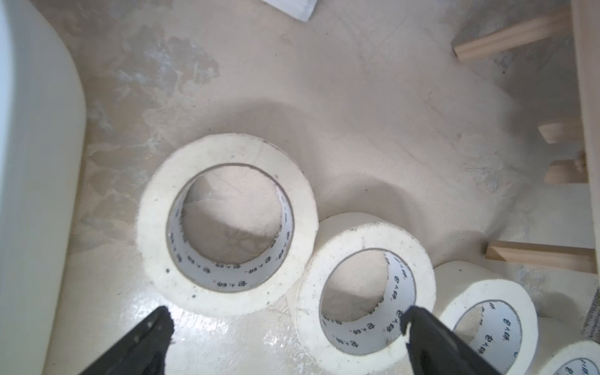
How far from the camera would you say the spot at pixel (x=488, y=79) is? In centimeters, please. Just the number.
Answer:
23.5
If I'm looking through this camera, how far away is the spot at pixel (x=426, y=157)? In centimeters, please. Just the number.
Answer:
22.9
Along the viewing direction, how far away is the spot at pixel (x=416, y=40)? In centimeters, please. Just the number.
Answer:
21.3
